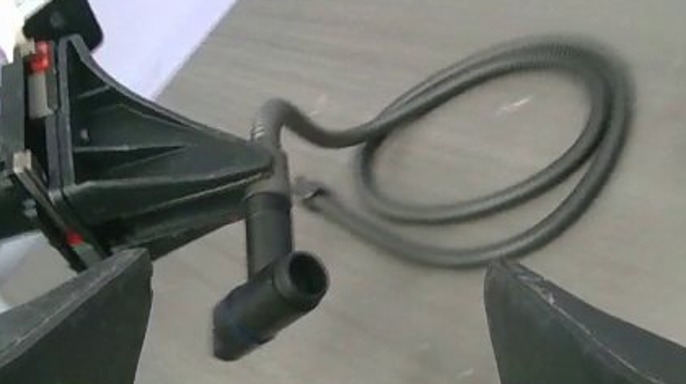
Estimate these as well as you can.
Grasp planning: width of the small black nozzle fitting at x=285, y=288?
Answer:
~0.02 m.
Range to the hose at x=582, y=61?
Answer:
~0.46 m.
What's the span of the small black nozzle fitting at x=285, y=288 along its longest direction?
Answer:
~0.05 m.
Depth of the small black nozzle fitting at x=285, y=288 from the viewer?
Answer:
~0.22 m.
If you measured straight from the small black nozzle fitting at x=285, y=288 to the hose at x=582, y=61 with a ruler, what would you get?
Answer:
~0.34 m.
